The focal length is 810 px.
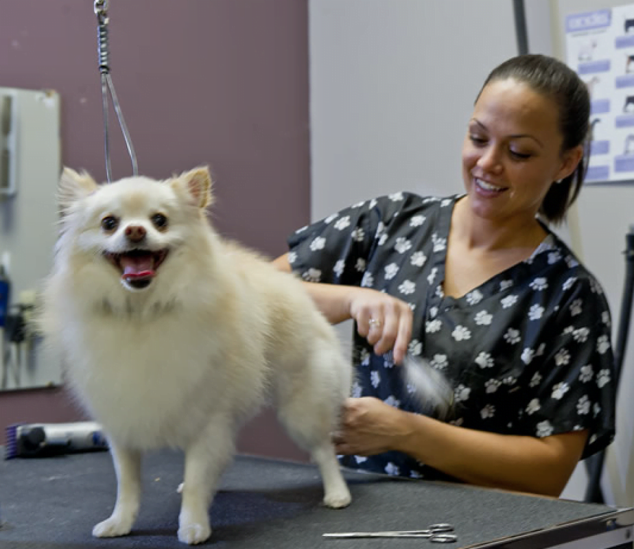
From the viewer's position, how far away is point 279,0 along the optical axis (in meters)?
2.70

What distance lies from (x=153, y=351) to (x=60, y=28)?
1.48 metres

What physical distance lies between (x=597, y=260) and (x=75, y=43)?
1.49 m

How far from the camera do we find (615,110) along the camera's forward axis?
2.04 meters

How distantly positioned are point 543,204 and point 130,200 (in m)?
0.94

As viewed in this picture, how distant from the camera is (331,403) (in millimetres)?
1192

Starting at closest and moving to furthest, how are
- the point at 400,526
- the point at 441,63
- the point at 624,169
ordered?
the point at 400,526, the point at 624,169, the point at 441,63

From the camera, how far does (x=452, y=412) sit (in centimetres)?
145

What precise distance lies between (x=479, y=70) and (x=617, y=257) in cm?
69

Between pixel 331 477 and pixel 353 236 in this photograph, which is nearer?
pixel 331 477

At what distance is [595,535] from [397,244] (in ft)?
2.30

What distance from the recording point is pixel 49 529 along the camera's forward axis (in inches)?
41.1

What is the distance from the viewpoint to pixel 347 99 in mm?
2732

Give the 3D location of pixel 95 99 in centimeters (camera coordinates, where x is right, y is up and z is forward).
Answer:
(-61, 48, 221)

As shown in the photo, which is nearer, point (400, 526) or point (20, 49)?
point (400, 526)

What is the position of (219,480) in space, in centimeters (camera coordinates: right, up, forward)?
(-13, -27, 107)

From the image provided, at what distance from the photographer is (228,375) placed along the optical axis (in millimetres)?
1025

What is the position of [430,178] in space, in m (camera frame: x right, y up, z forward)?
(0.35, 0.29, 2.49)

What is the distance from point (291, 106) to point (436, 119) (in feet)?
1.77

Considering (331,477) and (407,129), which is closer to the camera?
(331,477)

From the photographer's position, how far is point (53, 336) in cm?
107

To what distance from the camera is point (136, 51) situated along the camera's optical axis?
232 centimetres

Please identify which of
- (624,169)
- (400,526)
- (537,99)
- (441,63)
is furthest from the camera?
(441,63)
